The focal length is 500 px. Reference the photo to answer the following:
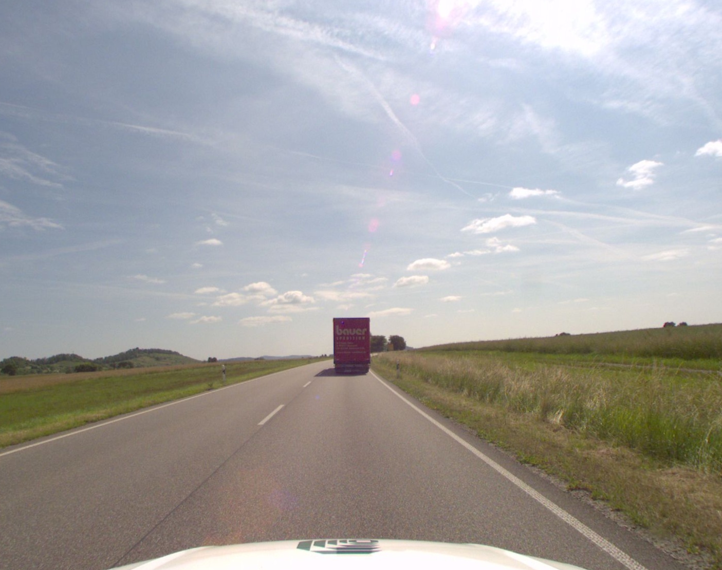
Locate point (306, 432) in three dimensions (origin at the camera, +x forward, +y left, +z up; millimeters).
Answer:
(9220, 1063, -2790)

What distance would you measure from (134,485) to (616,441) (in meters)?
7.12

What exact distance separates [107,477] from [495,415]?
7914mm

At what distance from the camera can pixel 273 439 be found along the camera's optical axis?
332 inches

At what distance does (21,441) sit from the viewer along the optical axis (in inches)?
346

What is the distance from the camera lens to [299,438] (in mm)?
8515

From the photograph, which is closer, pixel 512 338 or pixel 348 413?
pixel 348 413

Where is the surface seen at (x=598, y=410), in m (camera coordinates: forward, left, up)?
(8.97, -4.23, -2.23)

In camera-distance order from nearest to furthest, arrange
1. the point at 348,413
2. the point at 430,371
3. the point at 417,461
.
1. the point at 417,461
2. the point at 348,413
3. the point at 430,371

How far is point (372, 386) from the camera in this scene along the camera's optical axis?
2184 centimetres

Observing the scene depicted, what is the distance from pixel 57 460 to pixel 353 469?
4.47m

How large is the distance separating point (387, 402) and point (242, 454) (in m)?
8.05

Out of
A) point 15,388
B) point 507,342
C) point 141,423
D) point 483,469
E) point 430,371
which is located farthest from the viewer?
point 15,388

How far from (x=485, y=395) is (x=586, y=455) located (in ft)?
27.3

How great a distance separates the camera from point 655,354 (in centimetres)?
2266

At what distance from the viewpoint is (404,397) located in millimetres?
16508

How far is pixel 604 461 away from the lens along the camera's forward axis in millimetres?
6515

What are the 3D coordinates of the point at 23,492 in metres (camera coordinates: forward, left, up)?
(5.25, 3.88, -2.33)

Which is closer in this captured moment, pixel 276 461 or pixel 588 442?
pixel 276 461

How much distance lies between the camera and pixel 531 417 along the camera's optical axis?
11.0 meters

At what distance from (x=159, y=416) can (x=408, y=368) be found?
75.4 ft

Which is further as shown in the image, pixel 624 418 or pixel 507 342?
pixel 507 342

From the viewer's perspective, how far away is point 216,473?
19.7 feet
